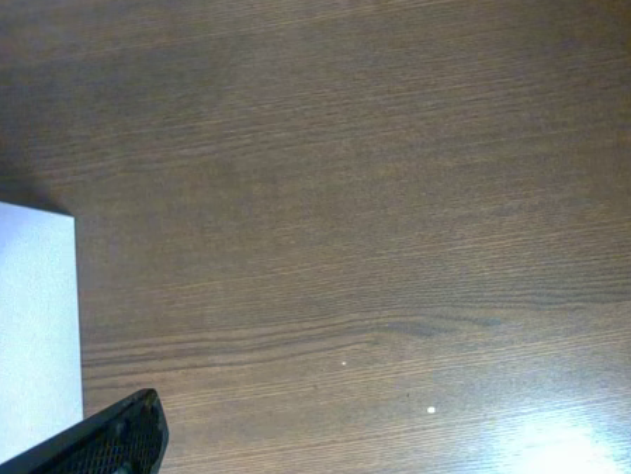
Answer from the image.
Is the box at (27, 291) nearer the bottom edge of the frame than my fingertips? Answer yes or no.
No.
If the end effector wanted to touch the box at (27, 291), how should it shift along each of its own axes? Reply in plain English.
It's 24.5 cm left, 8.4 cm down and 19.5 cm forward.
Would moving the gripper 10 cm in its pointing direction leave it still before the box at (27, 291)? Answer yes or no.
Yes.
